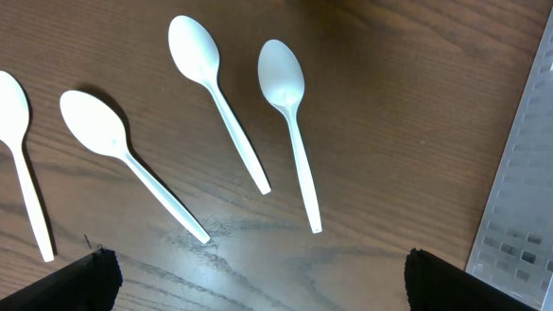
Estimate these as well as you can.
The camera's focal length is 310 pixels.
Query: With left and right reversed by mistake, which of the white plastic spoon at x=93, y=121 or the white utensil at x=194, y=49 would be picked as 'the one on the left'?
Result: The white utensil.
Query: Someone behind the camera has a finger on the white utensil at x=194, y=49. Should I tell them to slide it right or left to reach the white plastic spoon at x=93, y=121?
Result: Left.
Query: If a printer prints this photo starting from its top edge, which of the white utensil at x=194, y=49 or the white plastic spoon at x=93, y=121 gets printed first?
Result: The white utensil.
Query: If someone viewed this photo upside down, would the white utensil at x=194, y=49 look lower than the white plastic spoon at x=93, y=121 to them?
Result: Yes.
